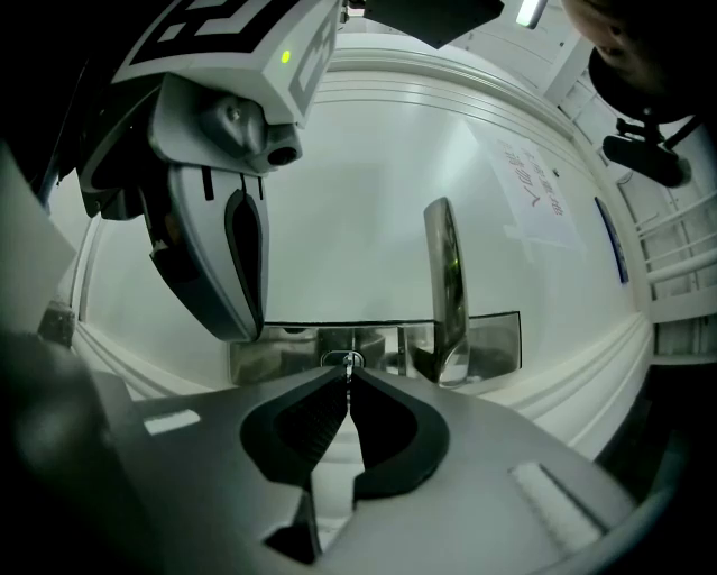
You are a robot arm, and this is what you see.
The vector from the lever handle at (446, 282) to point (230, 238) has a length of 12 cm.
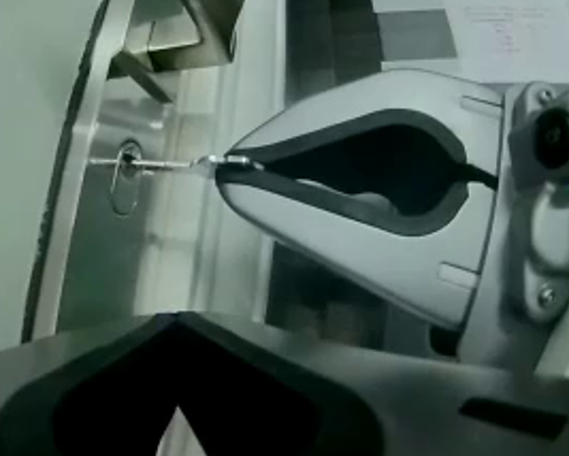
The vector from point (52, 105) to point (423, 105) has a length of 15 cm.
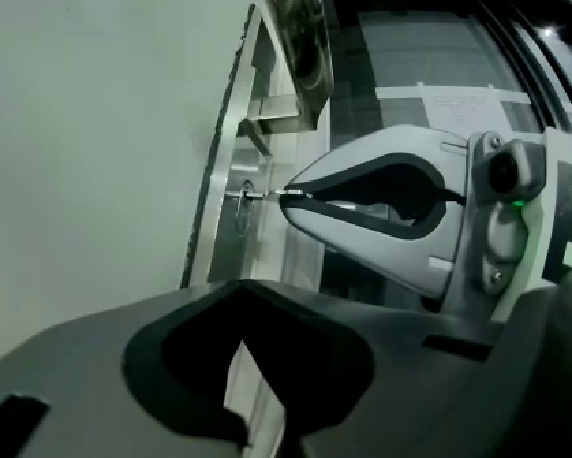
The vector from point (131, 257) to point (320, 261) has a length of 22 cm.
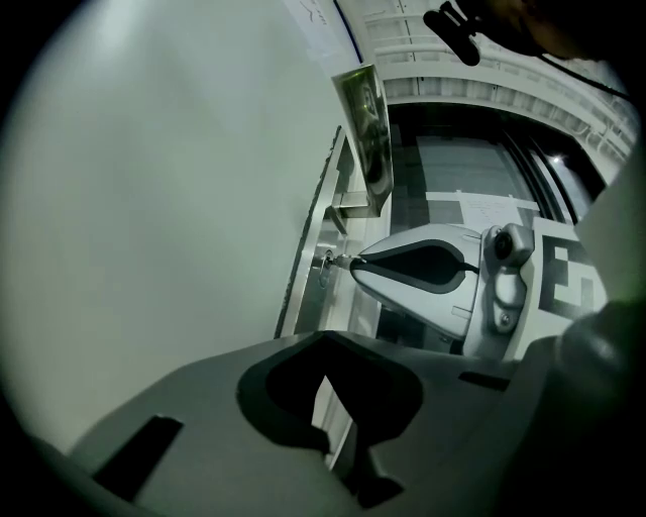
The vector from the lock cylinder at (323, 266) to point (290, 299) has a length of 4 cm.
